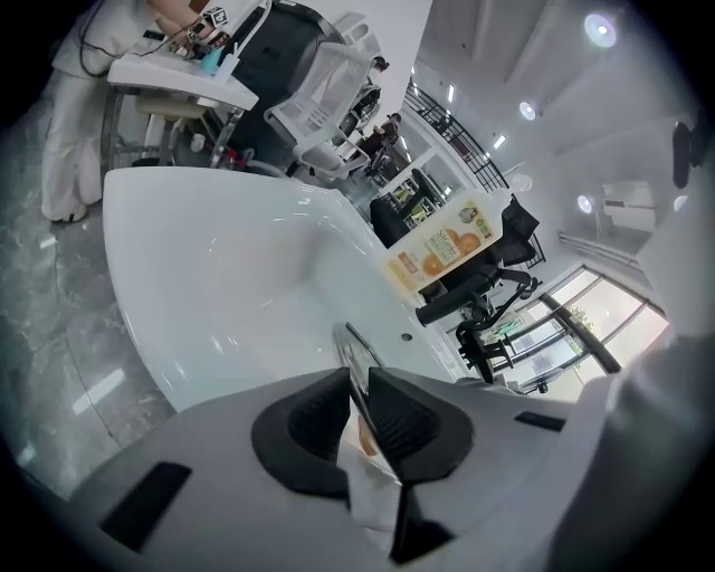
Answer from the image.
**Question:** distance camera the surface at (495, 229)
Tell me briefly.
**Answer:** Around 0.22 m.

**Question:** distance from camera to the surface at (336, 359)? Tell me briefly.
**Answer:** The camera is 0.28 m from the surface at (336, 359).

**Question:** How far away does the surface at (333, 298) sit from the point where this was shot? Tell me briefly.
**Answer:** 0.32 m, roughly.

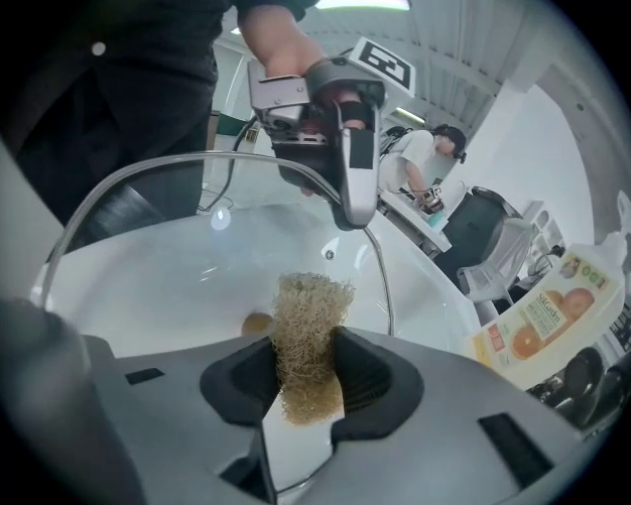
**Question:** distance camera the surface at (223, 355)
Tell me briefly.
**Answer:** Around 0.06 m.

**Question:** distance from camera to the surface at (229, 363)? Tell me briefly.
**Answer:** The camera is 0.05 m from the surface at (229, 363).

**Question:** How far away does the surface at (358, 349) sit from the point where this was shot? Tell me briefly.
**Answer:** 0.07 m, roughly.

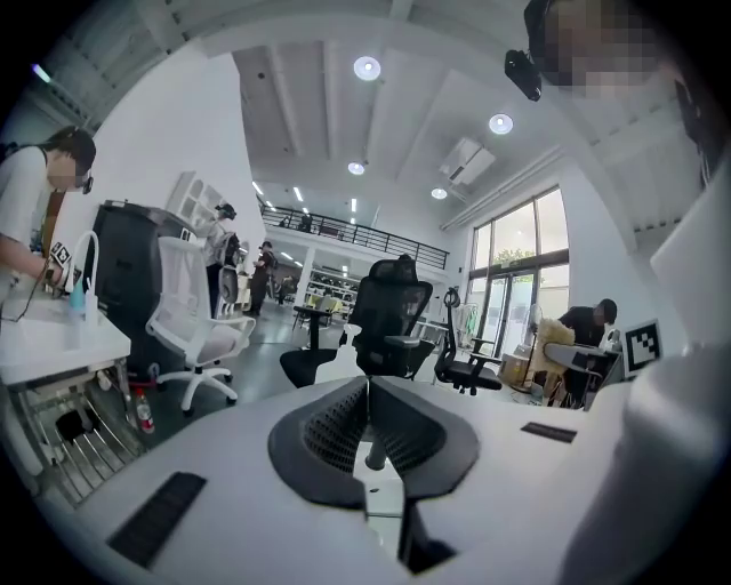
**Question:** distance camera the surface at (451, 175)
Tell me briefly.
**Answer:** Around 3.75 m.

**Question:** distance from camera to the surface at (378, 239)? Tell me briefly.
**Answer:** The camera is 5.77 m from the surface at (378, 239).

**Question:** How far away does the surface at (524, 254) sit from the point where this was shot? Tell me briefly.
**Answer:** 3.24 m, roughly.

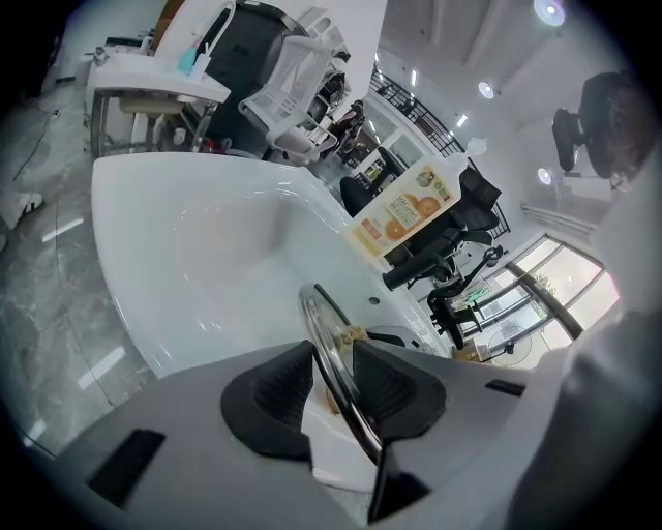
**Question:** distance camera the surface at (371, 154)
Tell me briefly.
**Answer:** Around 4.13 m.

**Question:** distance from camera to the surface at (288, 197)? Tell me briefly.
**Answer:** The camera is 0.26 m from the surface at (288, 197).

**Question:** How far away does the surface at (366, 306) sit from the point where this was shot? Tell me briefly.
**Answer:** 0.31 m, roughly.

